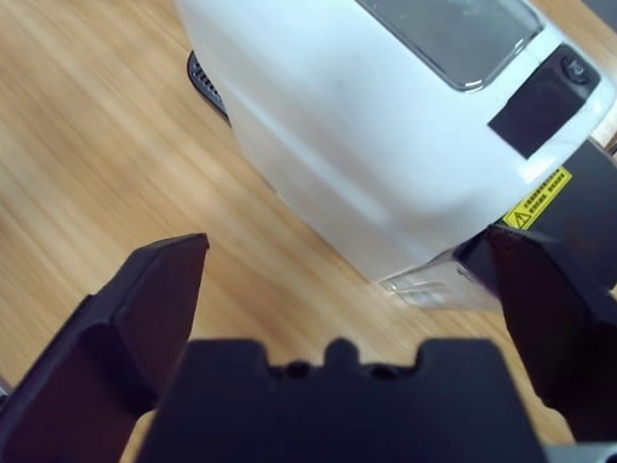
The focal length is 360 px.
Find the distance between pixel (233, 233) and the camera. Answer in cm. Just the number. 33.5
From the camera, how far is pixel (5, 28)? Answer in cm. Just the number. 37.2
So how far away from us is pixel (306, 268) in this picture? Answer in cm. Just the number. 33.0
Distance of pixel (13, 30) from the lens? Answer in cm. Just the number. 37.2
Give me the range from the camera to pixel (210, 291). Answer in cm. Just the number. 32.3
